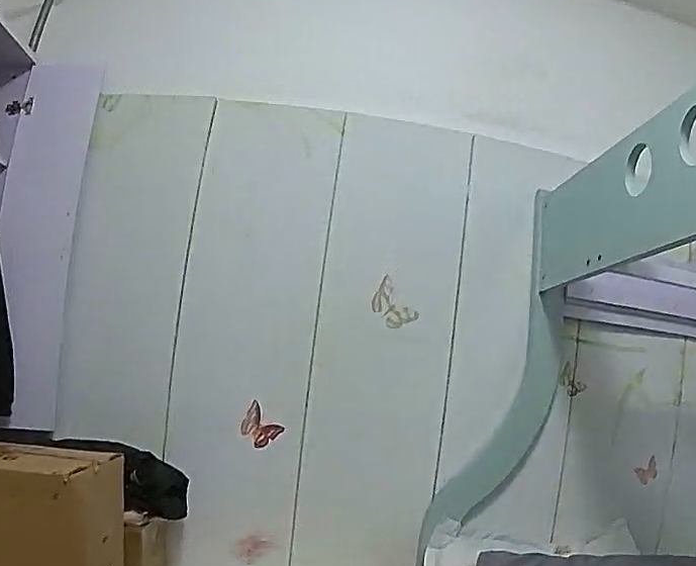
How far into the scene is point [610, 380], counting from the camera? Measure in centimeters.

180.6 cm

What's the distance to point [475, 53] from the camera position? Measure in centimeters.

198.1 cm

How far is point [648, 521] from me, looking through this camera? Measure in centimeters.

173.9 cm

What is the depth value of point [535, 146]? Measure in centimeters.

193.9 cm

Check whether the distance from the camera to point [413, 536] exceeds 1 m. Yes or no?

yes

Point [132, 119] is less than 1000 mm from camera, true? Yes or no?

no

